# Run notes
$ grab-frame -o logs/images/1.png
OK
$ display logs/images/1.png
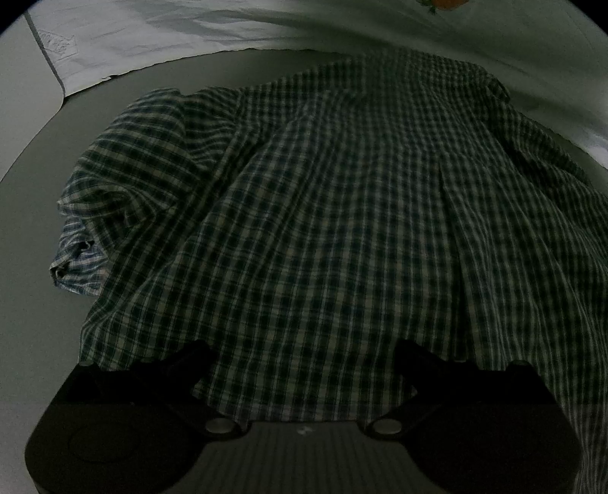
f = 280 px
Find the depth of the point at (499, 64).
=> 25.0cm
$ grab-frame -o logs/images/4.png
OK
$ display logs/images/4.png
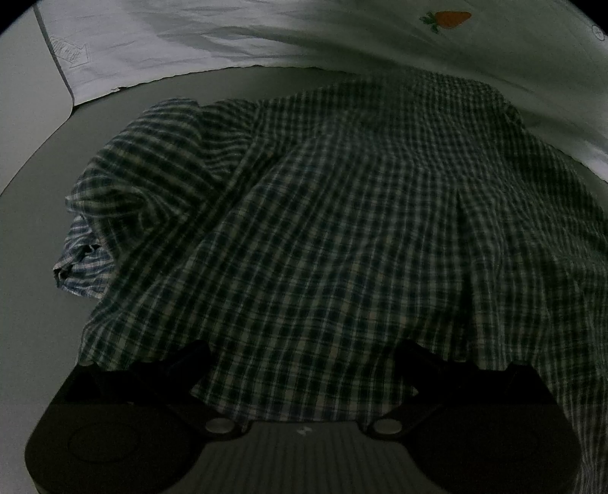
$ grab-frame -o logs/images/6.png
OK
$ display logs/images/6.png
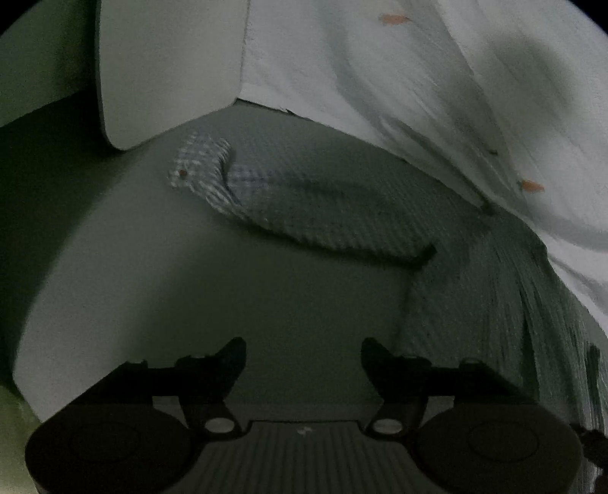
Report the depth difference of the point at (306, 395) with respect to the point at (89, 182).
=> -7.2cm
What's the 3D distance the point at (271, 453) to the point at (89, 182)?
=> 40.1cm
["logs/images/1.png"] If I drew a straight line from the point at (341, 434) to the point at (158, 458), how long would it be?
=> 4.1cm
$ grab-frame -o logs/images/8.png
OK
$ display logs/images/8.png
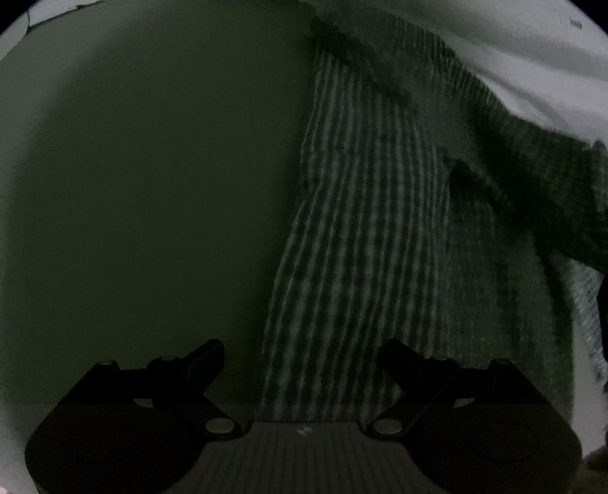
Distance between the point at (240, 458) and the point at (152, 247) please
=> 15.8cm
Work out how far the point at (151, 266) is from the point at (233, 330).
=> 6.9cm
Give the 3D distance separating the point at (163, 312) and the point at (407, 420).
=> 15.2cm
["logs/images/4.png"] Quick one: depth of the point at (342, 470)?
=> 4.5cm
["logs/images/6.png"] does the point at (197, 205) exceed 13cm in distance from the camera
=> Yes
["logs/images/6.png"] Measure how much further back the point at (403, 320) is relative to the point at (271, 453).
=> 24.3cm
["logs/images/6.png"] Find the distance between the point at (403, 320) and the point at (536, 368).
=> 22.5cm
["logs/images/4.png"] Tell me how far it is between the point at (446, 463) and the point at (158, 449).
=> 6.0cm
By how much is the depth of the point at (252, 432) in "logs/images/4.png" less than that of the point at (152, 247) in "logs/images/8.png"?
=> 11.2cm
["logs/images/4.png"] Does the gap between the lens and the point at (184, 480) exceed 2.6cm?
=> Yes
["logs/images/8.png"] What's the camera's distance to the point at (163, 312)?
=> 16.1cm
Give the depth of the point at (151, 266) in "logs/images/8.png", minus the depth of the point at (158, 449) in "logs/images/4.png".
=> 12.0cm
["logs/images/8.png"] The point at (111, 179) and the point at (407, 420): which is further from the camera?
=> The point at (111, 179)
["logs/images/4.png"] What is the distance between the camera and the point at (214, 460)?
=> 4.6cm
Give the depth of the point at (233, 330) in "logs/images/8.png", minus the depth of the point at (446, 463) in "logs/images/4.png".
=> 12.7cm
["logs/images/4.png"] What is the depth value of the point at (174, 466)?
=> 4.2cm
